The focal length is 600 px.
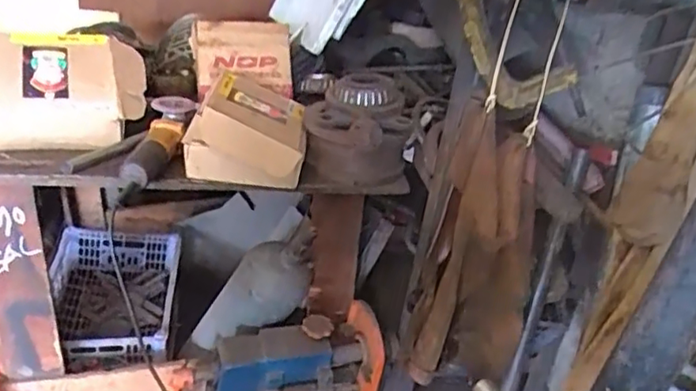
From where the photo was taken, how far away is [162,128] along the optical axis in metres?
1.154

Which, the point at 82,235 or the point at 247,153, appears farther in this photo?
the point at 82,235

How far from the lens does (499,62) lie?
0.997 metres

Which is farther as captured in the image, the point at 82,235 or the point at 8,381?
the point at 82,235

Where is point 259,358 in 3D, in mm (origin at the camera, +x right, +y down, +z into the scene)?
(-184, 337, 1237)

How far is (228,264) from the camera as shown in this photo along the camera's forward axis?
1.881 m

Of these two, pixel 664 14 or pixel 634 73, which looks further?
pixel 634 73

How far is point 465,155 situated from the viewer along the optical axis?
3.438 ft

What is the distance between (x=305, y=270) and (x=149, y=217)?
92.5cm

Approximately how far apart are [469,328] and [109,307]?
3.328 ft

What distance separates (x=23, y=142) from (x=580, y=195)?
105.6 cm

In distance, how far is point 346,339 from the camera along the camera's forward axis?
1378 mm

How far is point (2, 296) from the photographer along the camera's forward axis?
120.1 centimetres

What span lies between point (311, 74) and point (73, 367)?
0.878 metres

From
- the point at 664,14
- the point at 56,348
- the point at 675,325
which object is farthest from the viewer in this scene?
the point at 56,348

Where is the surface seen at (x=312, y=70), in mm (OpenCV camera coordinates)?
(-85, -303, 1458)

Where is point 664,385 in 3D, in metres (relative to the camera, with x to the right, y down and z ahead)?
(0.247, 0.148, 0.462)

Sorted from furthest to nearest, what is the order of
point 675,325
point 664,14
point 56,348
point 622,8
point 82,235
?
point 82,235 → point 56,348 → point 622,8 → point 664,14 → point 675,325

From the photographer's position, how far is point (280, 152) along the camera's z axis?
1100mm

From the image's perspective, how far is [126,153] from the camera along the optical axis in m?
1.141

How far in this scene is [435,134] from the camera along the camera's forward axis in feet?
4.047

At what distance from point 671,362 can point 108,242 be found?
159.3cm

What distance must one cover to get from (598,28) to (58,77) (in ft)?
3.593
